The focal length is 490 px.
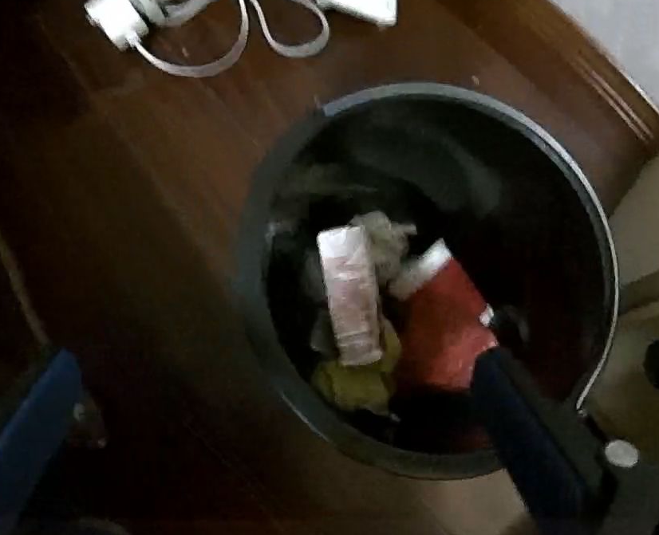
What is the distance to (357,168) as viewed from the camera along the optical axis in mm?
364

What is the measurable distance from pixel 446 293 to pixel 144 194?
0.335 metres

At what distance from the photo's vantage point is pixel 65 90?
0.526 metres

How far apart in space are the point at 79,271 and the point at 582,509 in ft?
1.683

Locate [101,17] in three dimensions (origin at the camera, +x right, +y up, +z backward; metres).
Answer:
(-0.285, 0.316, -0.513)

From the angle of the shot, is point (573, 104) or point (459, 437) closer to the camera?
point (459, 437)

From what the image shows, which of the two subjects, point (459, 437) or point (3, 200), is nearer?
point (459, 437)

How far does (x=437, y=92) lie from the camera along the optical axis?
29.6cm

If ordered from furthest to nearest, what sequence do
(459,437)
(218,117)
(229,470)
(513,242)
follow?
(218,117) → (229,470) → (513,242) → (459,437)

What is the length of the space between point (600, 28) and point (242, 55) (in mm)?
493

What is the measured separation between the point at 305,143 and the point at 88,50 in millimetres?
454

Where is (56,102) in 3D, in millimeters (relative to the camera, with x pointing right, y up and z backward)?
(-342, 204, -521)

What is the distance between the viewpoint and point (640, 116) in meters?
0.575

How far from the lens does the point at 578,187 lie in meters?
0.294

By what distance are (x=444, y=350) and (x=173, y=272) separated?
0.932 feet

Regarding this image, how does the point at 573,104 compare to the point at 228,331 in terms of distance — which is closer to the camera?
the point at 228,331

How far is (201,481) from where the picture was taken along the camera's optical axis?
1.452 feet

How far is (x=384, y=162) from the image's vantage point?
1.208 ft

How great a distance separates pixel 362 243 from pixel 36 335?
297 mm

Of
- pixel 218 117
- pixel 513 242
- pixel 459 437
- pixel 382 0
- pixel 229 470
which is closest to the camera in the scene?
pixel 459 437

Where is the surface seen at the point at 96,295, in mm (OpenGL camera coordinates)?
(-242, -34, -472)

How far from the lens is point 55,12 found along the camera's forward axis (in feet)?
1.822

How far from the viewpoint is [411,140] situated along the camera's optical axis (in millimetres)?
343
